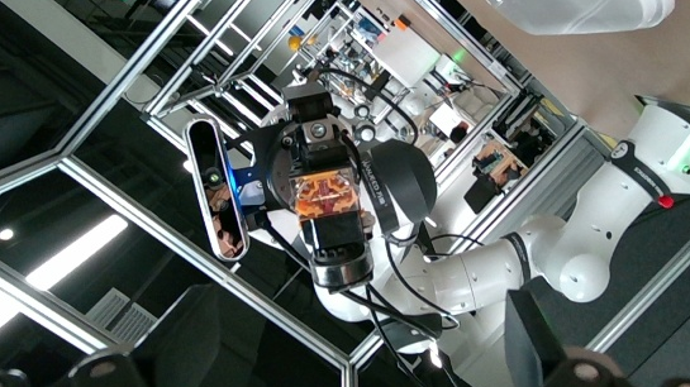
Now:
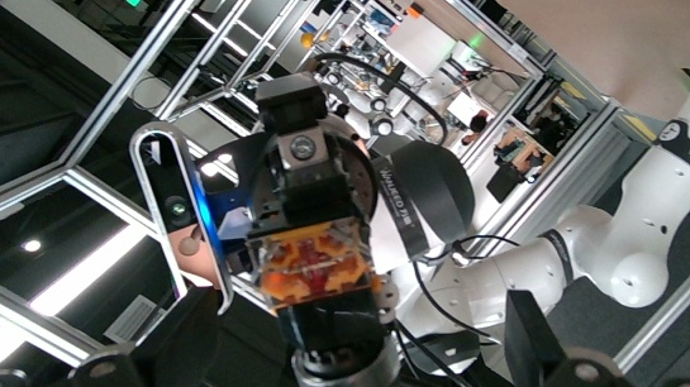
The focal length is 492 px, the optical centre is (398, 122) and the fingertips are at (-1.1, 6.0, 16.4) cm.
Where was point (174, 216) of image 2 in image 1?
[210, 183]
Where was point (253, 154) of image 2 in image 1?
[269, 141]
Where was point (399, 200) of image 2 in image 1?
[376, 184]
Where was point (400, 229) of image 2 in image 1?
[376, 208]
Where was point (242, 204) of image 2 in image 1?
[258, 177]
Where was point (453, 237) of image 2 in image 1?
[420, 218]
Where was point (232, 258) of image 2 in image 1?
[249, 218]
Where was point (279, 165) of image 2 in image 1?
[301, 141]
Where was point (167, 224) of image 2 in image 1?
[206, 188]
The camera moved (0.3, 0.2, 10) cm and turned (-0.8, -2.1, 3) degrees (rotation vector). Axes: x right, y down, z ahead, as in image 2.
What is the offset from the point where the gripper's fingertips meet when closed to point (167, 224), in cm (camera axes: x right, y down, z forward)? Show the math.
Match in image 1: (206, 188)
Lens distortion: small
Corrected for the turn = (206, 188) rotated by (0.8, 2.1, -3) degrees = (230, 190)
Parallax in x = 230 - 167 = 63 px
Pixels from centre = 230 - 398 = -168 px
Depth = (focal length * move right - pixels from centre * move ahead) / parallax = (492 * 0.3 - (-168) * 10) / 63 = (147.6 - (-1680)) / 63 = 1827.6 / 63 = 29.0 cm
Right of the camera = (x - centre x) * depth / focal length = (167 - 398) * 29.0 / 492 = -13.6 cm
Down from the camera = (y - centre y) * depth / focal length = (224 - 122) * 29.0 / 492 = 6.0 cm
Offset = (right, down, depth) - fingertips = (-13.6, 6.0, 29.0) - (-1.1, 6.0, 16.4) = (-12.5, 0.0, 12.6) cm
Is that point where the fingertips would close? no
